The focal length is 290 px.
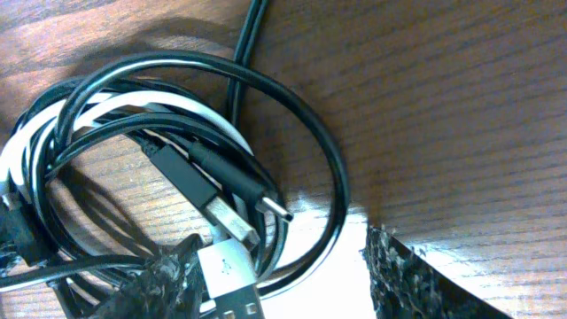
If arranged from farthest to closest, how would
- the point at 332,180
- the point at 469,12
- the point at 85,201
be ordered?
the point at 85,201
the point at 332,180
the point at 469,12

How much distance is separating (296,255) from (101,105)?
8.1cm

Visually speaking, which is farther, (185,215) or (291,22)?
(185,215)

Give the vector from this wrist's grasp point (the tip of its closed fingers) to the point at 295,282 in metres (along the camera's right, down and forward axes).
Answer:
(0.006, 0.010, 0.010)

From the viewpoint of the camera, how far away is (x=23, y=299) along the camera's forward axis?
0.153 metres

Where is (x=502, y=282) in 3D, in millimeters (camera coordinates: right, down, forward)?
(71, 40, 91)

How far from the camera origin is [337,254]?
0.101 metres

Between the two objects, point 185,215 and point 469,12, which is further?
point 185,215

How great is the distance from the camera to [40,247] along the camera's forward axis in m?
0.101

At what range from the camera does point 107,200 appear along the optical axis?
0.117 m

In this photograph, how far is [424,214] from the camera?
89mm

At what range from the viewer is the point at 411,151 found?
0.084 metres

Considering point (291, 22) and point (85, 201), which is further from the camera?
point (85, 201)

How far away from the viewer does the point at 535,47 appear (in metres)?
0.069

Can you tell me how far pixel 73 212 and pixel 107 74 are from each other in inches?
2.87

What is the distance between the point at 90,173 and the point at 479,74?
0.136m

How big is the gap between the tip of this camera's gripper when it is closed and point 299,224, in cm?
1.4

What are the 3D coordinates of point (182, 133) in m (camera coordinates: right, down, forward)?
(-0.030, -0.008, 0.088)

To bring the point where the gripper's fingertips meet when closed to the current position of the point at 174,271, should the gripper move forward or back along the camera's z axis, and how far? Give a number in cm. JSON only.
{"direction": "back", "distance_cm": 2.5}

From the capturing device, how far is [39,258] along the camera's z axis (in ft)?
0.329

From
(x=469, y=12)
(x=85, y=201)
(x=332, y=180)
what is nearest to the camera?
(x=469, y=12)

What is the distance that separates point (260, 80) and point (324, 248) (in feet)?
0.194

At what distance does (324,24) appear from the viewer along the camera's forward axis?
78mm

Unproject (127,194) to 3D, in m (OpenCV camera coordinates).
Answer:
(-0.061, 0.014, 0.113)

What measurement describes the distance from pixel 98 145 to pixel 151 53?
48 mm

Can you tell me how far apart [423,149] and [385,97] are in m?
0.019

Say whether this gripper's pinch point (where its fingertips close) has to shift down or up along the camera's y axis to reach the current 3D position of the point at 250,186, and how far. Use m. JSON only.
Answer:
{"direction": "up", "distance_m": 0.027}
